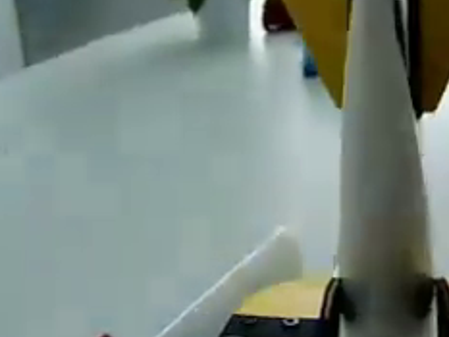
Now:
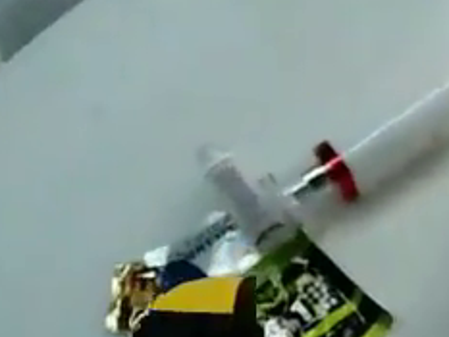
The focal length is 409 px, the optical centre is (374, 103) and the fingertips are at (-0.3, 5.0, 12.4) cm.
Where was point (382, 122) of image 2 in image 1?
[185, 307]
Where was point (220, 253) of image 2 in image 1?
out of view
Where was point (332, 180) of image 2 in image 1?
out of view
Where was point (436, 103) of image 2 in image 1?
[254, 264]
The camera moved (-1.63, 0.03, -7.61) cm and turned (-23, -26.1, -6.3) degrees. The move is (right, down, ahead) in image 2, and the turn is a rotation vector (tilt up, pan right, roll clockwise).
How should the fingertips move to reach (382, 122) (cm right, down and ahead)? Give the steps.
Same point in image 1: (185, 307)
Lens distortion: too large to triangulate
Depth by eye ≈ 33.9 cm
Right of the camera = (x − centre x) × depth / focal length = (382 − 374) × 33.9 / 409 = 0.7 cm
Down from the camera = (y − centre y) × depth / focal length = (122 − 103) × 33.9 / 409 = 1.6 cm
Offset = (right, down, depth) − fingertips = (0.7, 1.6, 33.9) − (-0.3, 5.0, 12.4) = (1.0, -3.4, 21.5) cm
Would closing now pinch that exact spot? no
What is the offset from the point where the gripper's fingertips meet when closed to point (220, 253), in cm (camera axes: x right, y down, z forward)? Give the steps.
Same point in image 1: out of view, so can't triangulate
Depth by eye ≈ 26.2 cm
Right of the camera ≈ -10.9 cm
Down from the camera ≈ 10.6 cm
Offset = (right, down, depth) − fingertips = (-10.9, 10.6, 26.2) − (-0.3, 5.0, 12.4) = (-10.6, 5.6, 13.8) cm
Would closing now pinch that exact spot? no
